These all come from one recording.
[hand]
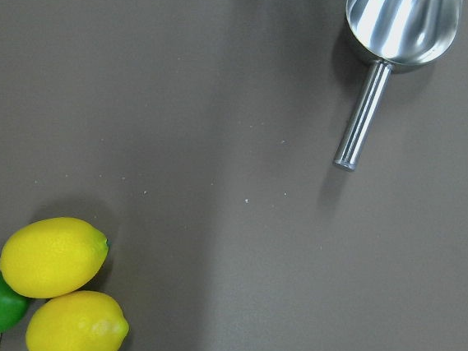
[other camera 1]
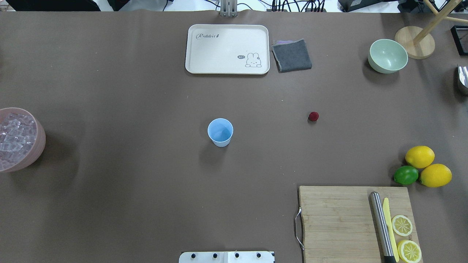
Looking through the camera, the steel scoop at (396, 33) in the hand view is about 13.1 inches away.
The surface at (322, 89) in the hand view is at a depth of 14.1 inches.
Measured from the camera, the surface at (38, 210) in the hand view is 14.7 inches away.
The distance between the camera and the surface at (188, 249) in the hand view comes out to 14.4 inches.
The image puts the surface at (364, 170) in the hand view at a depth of 14.0 inches.
